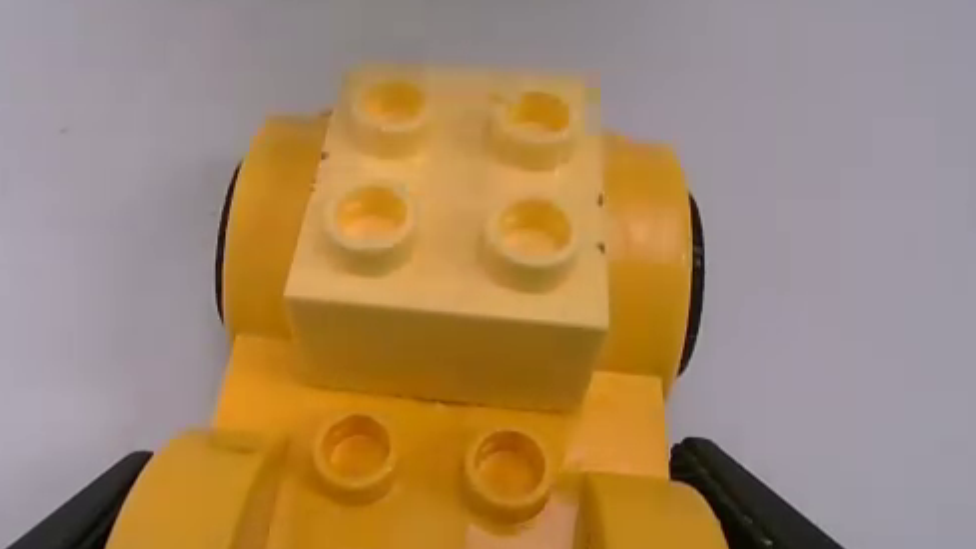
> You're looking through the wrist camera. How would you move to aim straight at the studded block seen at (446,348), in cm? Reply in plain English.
Move 0.3 centimetres to the right and 2.3 centimetres up to align with the studded block seen at (446,348).
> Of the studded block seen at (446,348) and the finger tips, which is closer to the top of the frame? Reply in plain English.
The studded block seen at (446,348) is nearer the top of the frame than the finger tips.
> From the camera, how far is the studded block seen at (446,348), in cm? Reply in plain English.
It's 8.2 centimetres away.
